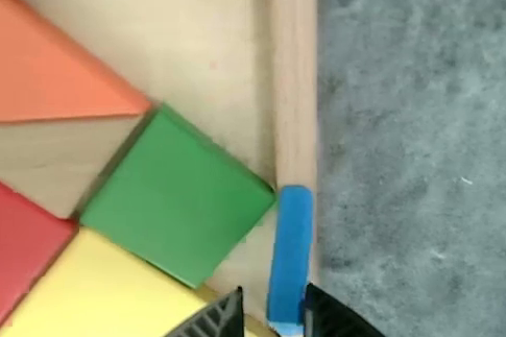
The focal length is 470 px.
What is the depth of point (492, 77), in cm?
12.3
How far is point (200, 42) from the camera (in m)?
0.104
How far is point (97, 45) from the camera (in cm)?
10.0
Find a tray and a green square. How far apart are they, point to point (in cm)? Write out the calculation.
Tray: pixel (293, 96), depth ≈ 10.6 cm
Green square: pixel (175, 195), depth ≈ 11.5 cm
Gap across the image ≈ 3.6 cm
Depth gap = 11.5 − 10.6 = 0.9 cm
Total distance = √(gap across the image² + depth gap²) = √(3.6² + 0.9²) = 3.7 cm
